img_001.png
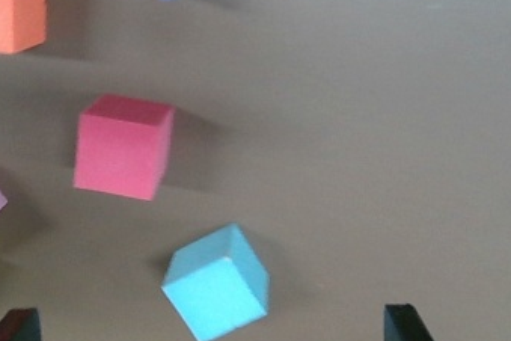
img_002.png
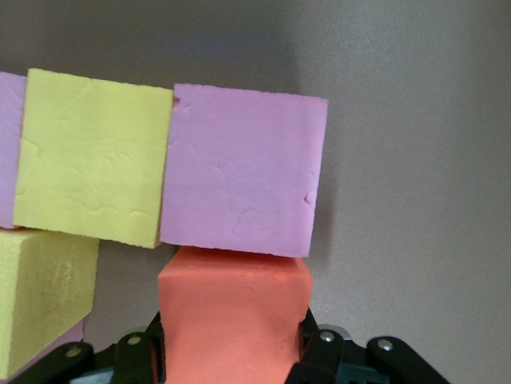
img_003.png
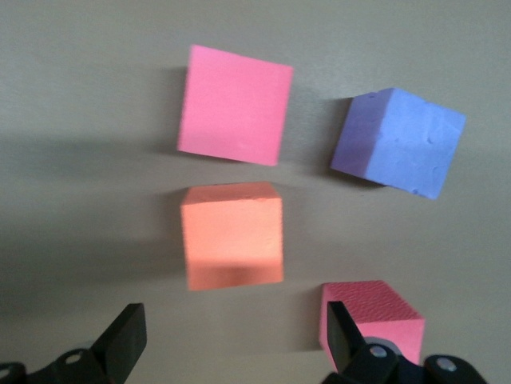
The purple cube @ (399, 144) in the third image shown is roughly 80 millimetres across.
